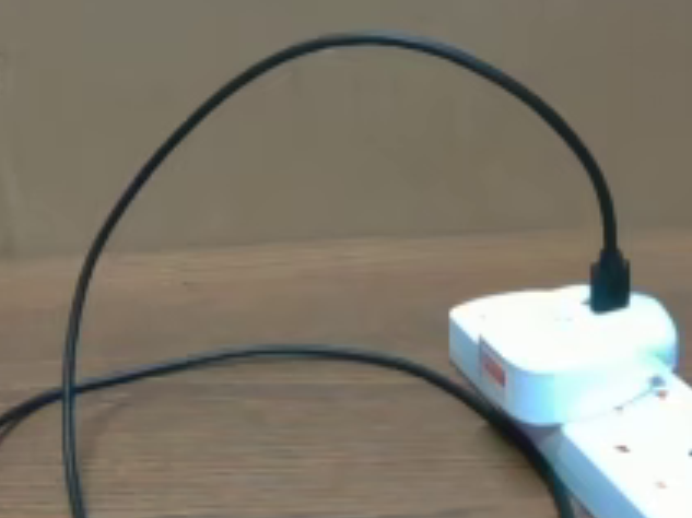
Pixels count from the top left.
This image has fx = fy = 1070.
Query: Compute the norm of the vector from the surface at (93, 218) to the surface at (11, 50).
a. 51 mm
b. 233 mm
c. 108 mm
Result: c.
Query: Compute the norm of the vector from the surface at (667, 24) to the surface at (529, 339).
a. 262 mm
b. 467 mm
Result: a.
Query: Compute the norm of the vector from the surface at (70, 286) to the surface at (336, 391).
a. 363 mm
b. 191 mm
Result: b.
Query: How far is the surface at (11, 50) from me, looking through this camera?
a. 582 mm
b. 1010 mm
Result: a.
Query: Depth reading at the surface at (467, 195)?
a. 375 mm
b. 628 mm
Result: b.
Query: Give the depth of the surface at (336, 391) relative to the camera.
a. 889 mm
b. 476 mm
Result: b.
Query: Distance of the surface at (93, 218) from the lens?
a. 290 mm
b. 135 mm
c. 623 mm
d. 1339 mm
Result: c.
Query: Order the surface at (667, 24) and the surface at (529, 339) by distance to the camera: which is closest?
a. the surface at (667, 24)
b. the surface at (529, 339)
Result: b.
